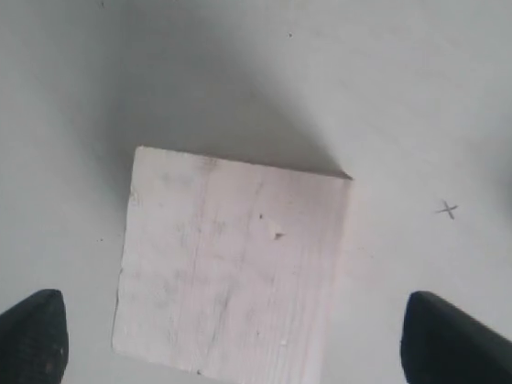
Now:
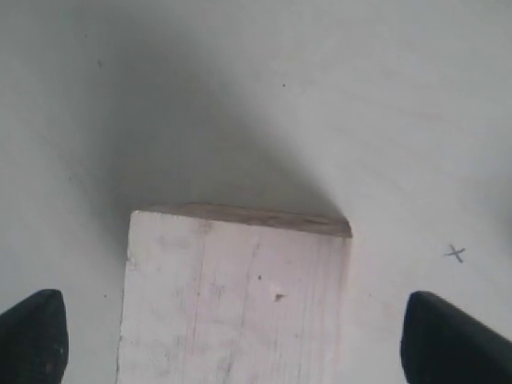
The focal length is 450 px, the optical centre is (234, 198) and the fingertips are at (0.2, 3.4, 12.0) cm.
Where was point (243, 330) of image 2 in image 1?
[243, 266]
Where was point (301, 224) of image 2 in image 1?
[304, 168]
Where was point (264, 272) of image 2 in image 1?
[265, 211]
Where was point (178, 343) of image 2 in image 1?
[177, 276]
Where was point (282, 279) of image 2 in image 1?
[283, 218]
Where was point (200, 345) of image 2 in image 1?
[199, 279]
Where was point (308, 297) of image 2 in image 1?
[306, 236]
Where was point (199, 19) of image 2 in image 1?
out of view
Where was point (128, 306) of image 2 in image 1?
[130, 239]
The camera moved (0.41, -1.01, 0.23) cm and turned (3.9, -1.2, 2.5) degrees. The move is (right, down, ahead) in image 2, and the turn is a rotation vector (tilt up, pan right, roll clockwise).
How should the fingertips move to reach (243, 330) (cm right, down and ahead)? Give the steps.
Same point in image 1: (243, 266)
Lens distortion: small
Without the rotation = (243, 266) rotated by (-3.9, 1.2, -2.5) degrees = (256, 297)
Disparity in y = 297 - 330 = -33 px
Pixels from centre = 297 - 198 = 99 px
Depth = (focal length * move down - pixels from centre * move ahead) / disparity = (450 * (-1.01) - 99 * 0.23) / (-33) = (-454.5 - 22.77) / (-33) = -477.27 / (-33) = 14.5 cm
Right of the camera = (x - centre x) * depth / focal length = (243 - 234) * 14.5 / 450 = 0.3 cm
Down from the camera = (y - centre y) * depth / focal length = (330 - 198) * 14.5 / 450 = 4.3 cm
From the fingertips = (right, down, depth) - fingertips = (0.3, 4.3, 14.5) - (0.2, 3.4, 12.0) = (0.1, 0.9, 2.5) cm
Would closing now pinch that exact spot? no
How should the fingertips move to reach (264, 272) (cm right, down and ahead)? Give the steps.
Same point in image 1: (265, 211)
Lens distortion: small
Without the rotation = (265, 211) rotated by (-3.9, 1.2, -2.5) degrees = (276, 240)
Disparity in y = 240 - 272 = -32 px
Pixels from centre = 240 - 198 = 42 px
Depth = (focal length * move down - pixels from centre * move ahead) / disparity = (450 * (-1.01) - 42 * 0.23) / (-32) = (-454.5 - 9.66) / (-32) = -464.16 / (-32) = 14.5 cm
Right of the camera = (x - centre x) * depth / focal length = (264 - 234) * 14.5 / 450 = 1.0 cm
Down from the camera = (y - centre y) * depth / focal length = (272 - 198) * 14.5 / 450 = 2.4 cm
From the fingertips = (right, down, depth) - fingertips = (1.0, 2.4, 14.5) - (0.2, 3.4, 12.0) = (0.8, -1.0, 2.5) cm
Would closing now pinch that exact spot? no
